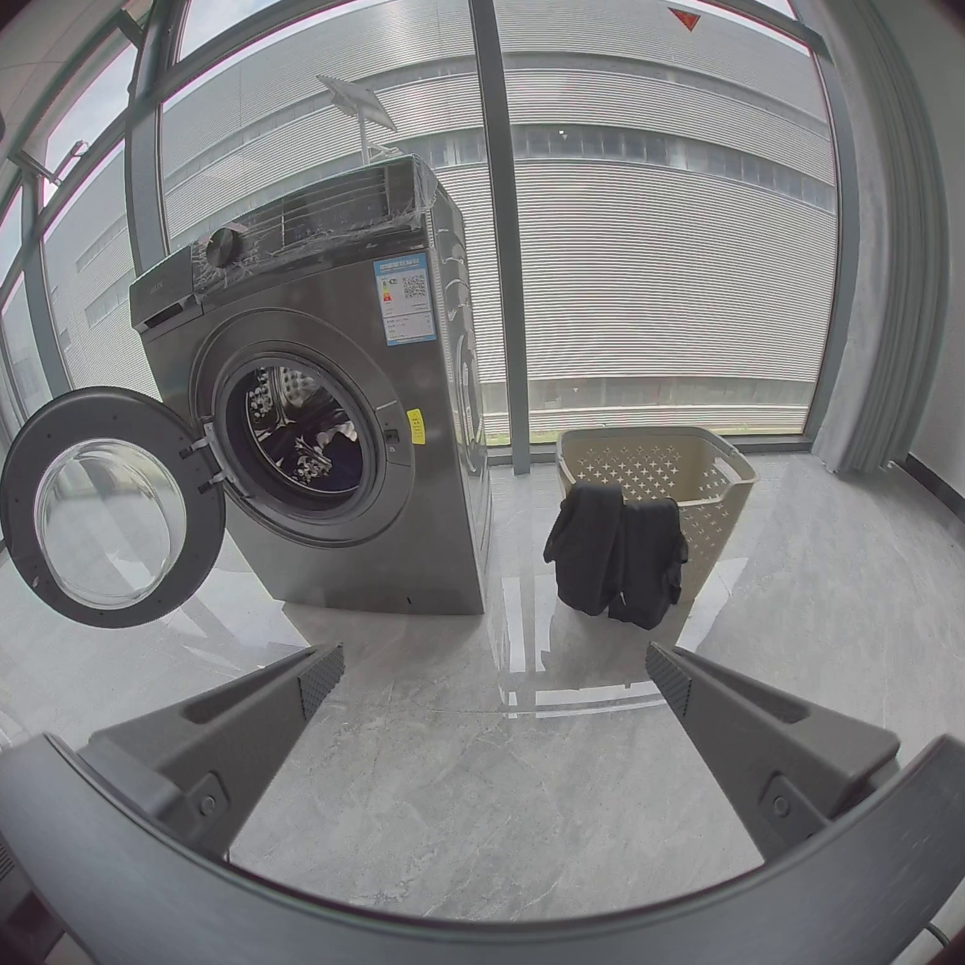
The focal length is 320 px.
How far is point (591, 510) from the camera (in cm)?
50.0
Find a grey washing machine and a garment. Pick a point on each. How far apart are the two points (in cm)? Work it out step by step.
Grey washing machine: at (307, 337), depth ≈ 40.6 cm
Garment: at (583, 544), depth ≈ 51.3 cm
Difference across the image ≈ 51.8 cm
Depth difference = 51.3 - 40.6 = 10.7 cm
Distance = √(difference across the image² + depth difference²) = √(51.8² + 10.7²) = 52.9 cm
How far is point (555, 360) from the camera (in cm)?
116.2
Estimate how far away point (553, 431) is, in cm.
131.8
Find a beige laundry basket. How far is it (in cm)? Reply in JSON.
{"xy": [684, 463], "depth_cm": 71.9}
